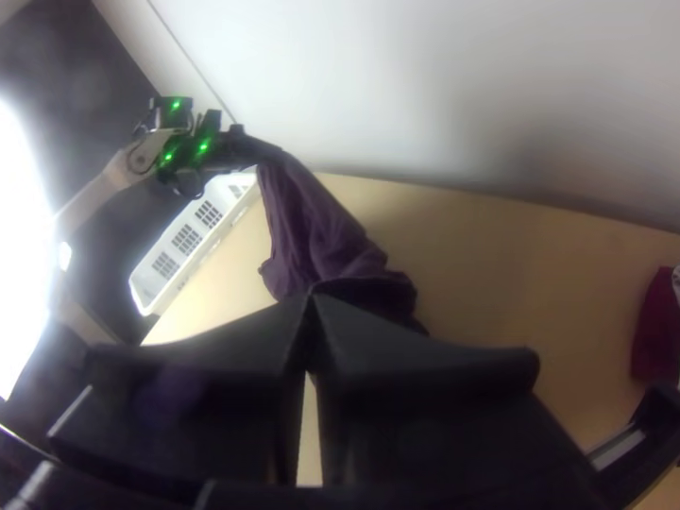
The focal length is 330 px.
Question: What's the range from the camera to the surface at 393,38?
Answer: around 20.6 inches

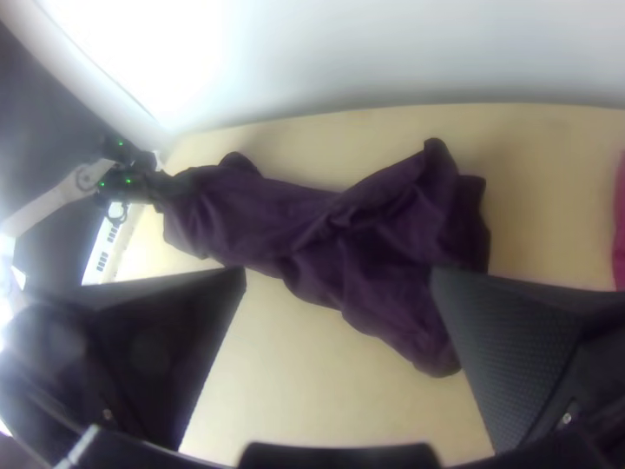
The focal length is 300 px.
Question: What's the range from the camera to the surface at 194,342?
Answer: around 3.1 inches

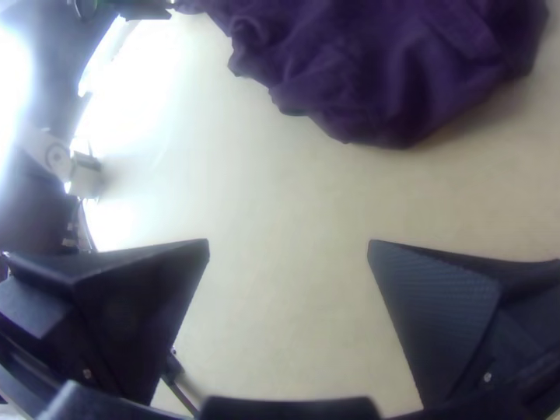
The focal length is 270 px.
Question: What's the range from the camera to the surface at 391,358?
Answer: around 6.7 inches

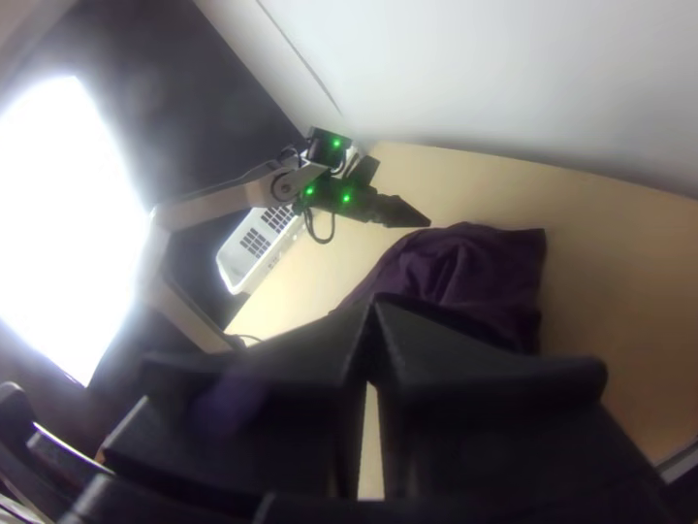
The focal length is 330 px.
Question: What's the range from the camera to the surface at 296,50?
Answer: around 41.3 inches

